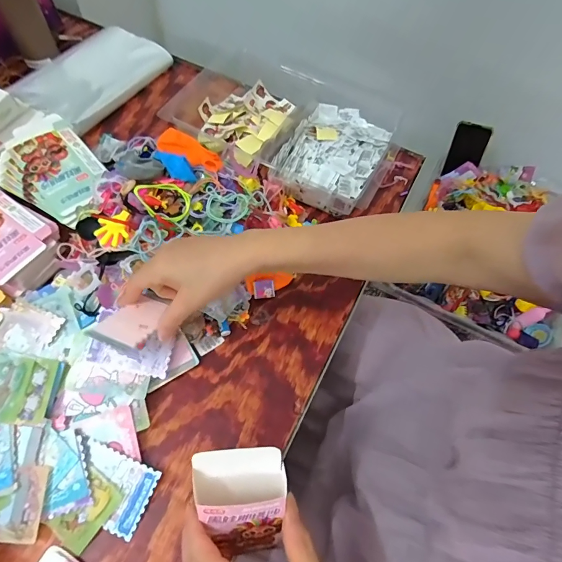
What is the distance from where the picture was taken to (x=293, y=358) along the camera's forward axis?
1.451ft

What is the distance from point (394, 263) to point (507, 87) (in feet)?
3.008

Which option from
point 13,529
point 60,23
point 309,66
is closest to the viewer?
point 13,529

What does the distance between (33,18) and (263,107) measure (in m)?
0.364

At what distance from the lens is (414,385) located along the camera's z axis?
429mm

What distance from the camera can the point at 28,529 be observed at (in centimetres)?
33.8

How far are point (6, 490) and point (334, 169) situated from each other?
1.666ft

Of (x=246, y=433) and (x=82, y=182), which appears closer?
(x=246, y=433)

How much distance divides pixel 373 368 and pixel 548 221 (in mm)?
289

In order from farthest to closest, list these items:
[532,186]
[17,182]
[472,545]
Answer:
[532,186], [17,182], [472,545]

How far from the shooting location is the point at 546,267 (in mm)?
284

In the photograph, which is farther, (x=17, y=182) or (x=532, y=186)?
(x=532, y=186)

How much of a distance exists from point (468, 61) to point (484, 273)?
798mm

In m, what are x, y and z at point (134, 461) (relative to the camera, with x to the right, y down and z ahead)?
(-0.142, 0.175, 0.368)

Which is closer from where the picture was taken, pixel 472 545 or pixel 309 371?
pixel 472 545

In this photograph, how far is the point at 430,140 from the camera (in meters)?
1.255

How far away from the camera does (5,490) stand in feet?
1.134

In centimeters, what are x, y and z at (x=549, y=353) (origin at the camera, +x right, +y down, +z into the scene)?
(18.6, 5.0, 26.2)

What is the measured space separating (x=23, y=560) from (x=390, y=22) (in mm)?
1016

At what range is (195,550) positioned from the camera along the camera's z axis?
267mm

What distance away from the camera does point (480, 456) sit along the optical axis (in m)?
0.262

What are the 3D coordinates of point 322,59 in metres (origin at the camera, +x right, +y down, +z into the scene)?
(0.109, -0.586, 1.002)

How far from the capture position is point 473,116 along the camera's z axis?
1.126 m
